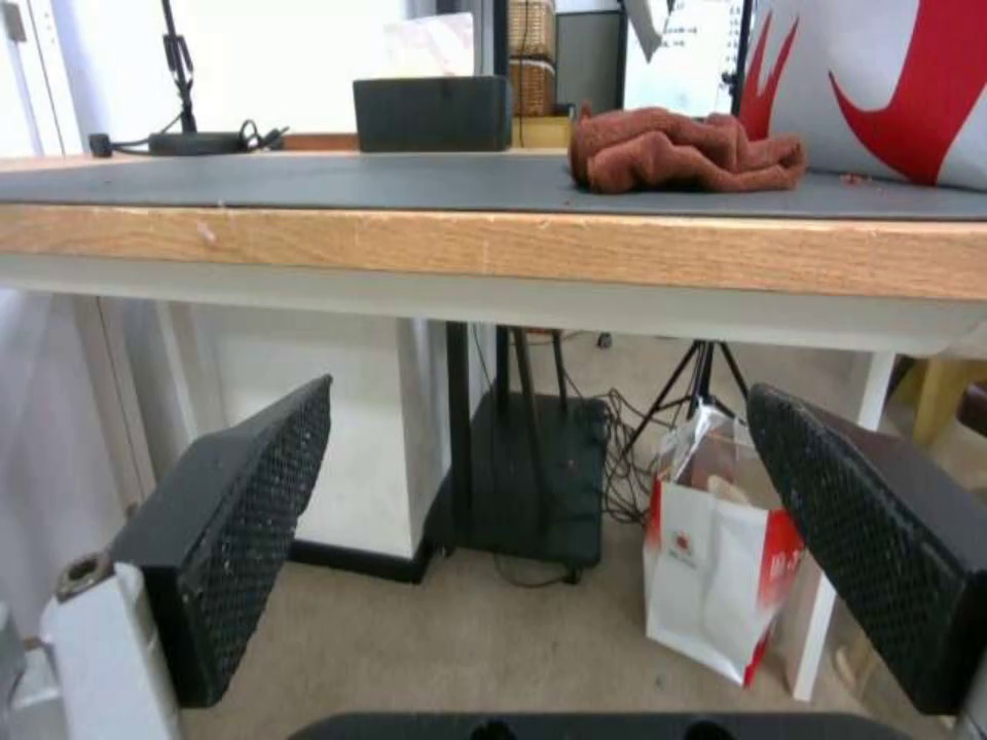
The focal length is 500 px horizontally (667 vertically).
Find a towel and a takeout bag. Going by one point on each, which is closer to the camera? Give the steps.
Towel: at (646, 147), depth ≈ 27.2 cm
Takeout bag: at (725, 551), depth ≈ 92.6 cm
Depths: 27.2 < 92.6
Closer to the camera: towel
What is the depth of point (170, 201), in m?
0.289
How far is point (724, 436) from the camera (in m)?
1.134
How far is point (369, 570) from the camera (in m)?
1.204
